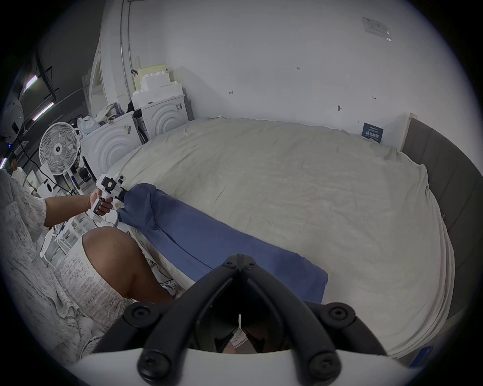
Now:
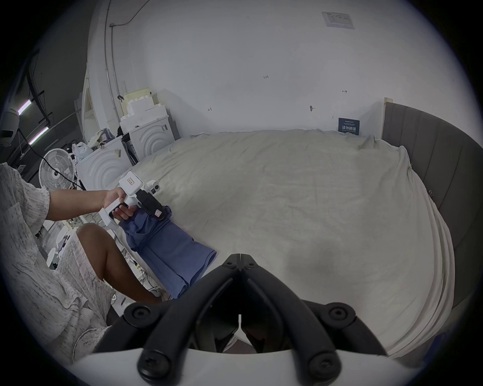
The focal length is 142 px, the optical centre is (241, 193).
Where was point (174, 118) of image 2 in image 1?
[190, 98]
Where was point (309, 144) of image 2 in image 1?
[339, 146]
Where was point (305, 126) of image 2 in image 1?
[330, 125]
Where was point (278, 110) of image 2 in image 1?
[305, 104]
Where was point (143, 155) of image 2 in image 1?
[155, 134]
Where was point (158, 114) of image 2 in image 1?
[174, 92]
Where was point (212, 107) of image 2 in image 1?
[233, 91]
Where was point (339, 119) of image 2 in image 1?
[365, 124]
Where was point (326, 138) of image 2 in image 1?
[353, 142]
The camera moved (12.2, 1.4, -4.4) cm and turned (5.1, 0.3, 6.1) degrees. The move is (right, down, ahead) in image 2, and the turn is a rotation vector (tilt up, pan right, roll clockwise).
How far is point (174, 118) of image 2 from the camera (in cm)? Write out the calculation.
Same point in image 1: (190, 98)
Lens distortion: too large to triangulate
Depth ≈ 157.3 cm
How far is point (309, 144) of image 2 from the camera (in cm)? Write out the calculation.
Same point in image 1: (339, 146)
Lens distortion: too large to triangulate
Depth ≈ 67.5 cm
